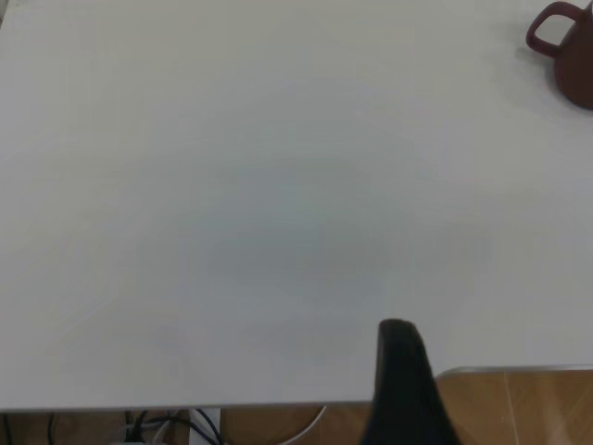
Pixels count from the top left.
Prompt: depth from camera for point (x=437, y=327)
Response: 47.8 cm.

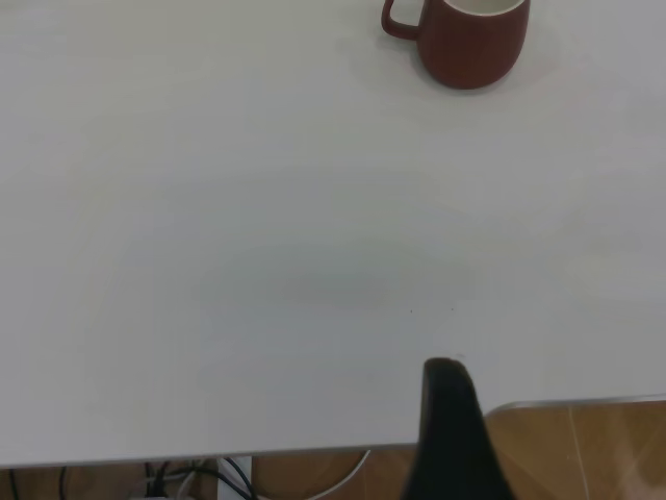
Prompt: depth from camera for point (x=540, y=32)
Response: 60.7 cm.

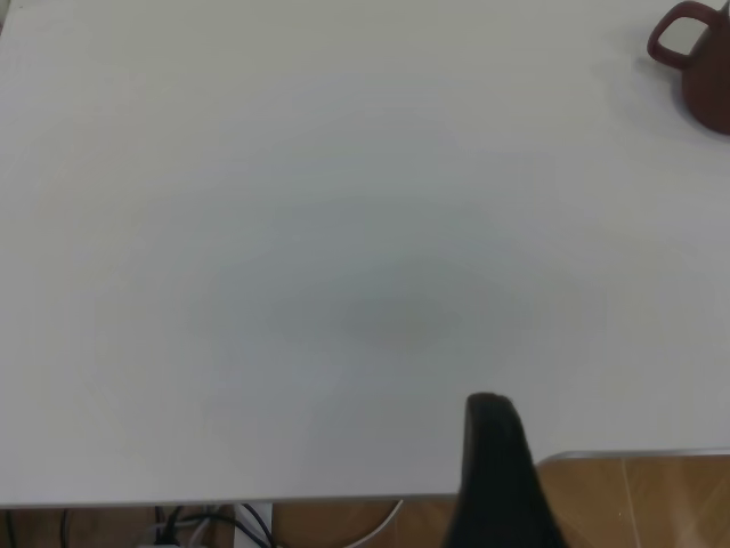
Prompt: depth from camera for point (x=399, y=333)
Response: 49.8 cm.

